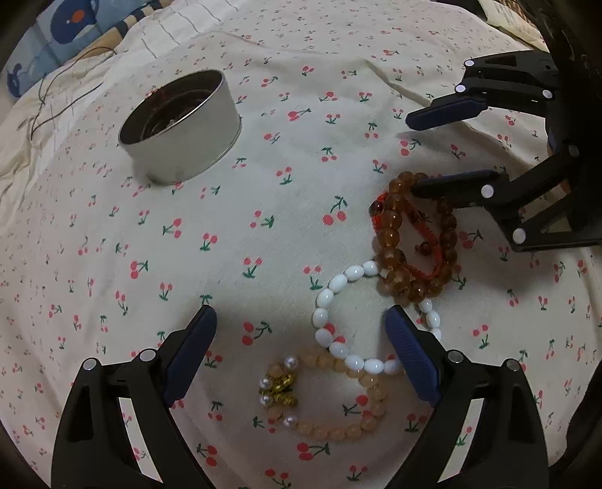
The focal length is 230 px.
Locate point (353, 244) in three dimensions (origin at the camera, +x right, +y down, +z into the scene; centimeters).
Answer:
(2.9, -0.1, 12.4)

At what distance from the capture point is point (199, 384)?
108mm

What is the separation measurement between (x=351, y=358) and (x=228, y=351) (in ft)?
0.22

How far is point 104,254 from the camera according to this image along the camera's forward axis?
135 millimetres

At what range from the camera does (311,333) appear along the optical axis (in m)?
0.11

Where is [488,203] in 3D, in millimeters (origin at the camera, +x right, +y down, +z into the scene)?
(96, -21, 88)

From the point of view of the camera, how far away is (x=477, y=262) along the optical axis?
4.42 inches

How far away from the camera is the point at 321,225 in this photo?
127 mm

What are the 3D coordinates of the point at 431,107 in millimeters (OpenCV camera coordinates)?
(87, -92, 115)

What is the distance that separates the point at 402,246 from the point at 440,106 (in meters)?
0.10

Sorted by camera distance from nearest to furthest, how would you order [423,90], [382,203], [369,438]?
1. [369,438]
2. [382,203]
3. [423,90]

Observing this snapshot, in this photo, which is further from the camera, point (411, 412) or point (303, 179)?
point (303, 179)

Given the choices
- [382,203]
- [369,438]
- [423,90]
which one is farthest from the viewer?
[423,90]

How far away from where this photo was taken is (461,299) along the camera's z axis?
0.11 m

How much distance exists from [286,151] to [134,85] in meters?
0.33

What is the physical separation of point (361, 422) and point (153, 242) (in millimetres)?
166

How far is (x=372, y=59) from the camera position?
0.17 metres

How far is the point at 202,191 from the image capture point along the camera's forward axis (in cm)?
14.4

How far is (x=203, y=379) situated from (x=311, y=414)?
0.209ft

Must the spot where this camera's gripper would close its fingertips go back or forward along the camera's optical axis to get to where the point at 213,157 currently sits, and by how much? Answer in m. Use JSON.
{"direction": "forward", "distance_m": 0.027}

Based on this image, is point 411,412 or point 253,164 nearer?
point 411,412

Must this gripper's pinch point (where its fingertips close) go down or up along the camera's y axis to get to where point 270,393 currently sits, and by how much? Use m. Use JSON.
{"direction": "down", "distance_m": 0.043}

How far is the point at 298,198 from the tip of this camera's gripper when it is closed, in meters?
0.06

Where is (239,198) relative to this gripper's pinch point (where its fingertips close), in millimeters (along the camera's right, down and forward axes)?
(-37, -63, 5)

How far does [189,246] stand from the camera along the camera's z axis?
5.06 inches

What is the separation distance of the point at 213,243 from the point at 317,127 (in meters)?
0.11
